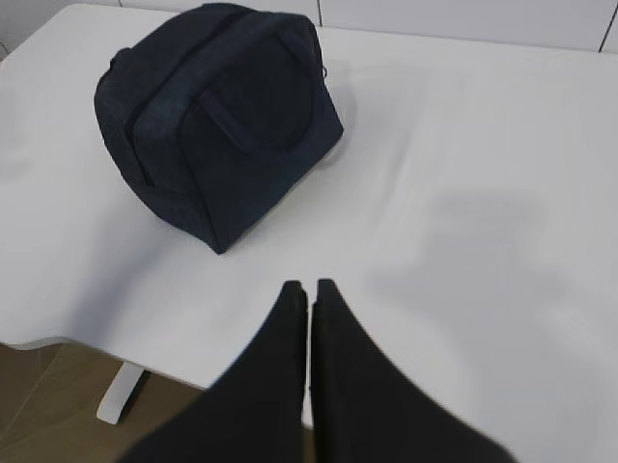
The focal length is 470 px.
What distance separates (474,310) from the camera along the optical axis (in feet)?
1.457

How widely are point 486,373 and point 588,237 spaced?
18.0 cm

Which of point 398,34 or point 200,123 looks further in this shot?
point 398,34

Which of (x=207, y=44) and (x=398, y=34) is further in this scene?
(x=398, y=34)

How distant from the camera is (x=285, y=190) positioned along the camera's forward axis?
52.6cm

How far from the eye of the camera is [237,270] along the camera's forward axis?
1.663 ft

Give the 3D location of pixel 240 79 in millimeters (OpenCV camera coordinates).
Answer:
(-64, -121, 429)

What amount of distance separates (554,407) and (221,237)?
0.342m

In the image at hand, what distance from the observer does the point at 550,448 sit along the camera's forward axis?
1.211 feet

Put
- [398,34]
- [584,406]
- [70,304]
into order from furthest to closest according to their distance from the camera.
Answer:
[398,34] → [70,304] → [584,406]

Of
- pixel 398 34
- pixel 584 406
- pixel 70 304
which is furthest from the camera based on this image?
pixel 398 34

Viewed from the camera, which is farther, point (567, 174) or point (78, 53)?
point (78, 53)

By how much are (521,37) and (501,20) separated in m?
0.038

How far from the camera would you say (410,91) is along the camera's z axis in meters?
0.640

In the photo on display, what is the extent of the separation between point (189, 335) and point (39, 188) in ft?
1.052

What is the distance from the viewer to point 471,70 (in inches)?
25.49

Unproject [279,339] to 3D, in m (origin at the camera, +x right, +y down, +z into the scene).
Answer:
(-0.006, 0.024, 0.090)

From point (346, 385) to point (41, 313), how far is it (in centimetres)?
53.1

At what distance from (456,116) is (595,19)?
0.222 m

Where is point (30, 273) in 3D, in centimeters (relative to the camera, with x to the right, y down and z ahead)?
(-32.0, 6.8, 54.4)

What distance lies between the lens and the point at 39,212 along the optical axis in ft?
1.965

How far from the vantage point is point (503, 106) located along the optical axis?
23.55 inches

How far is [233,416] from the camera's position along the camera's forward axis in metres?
0.066
